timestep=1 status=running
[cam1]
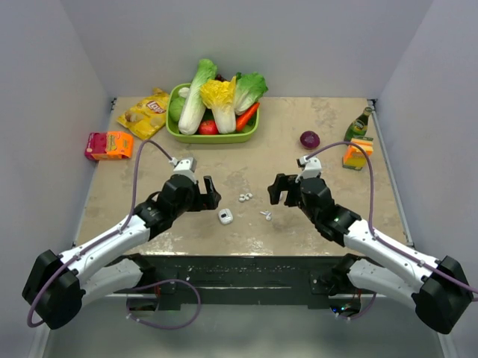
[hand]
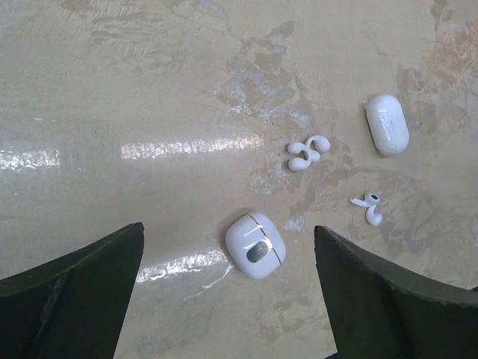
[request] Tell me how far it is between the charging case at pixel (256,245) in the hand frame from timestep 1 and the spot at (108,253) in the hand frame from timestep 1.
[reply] Roughly 147mm.
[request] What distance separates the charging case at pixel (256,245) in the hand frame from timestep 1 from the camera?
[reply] Roughly 238mm.
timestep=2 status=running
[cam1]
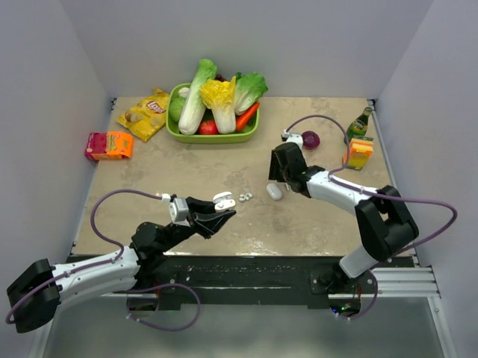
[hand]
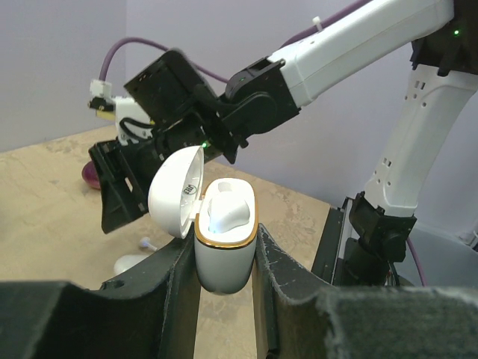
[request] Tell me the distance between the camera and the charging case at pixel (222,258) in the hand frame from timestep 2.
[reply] Roughly 96mm.
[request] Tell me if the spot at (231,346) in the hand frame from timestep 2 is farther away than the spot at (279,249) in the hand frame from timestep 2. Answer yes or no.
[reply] Yes.
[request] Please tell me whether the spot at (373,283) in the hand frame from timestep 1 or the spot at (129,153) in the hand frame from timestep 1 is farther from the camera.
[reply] The spot at (129,153) in the hand frame from timestep 1.
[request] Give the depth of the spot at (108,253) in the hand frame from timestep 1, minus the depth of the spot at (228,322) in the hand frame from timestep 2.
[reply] -274mm.
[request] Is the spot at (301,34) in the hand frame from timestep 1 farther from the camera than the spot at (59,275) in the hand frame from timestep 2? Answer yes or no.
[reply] No.
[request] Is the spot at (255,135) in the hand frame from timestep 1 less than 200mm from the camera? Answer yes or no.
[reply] No.
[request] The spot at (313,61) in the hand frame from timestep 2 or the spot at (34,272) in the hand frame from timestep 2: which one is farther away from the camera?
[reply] The spot at (34,272) in the hand frame from timestep 2.
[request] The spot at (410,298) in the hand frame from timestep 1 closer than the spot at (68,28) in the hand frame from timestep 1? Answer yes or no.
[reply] Yes.
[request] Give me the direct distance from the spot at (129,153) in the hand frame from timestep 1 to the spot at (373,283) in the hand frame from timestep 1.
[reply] Roughly 196mm.
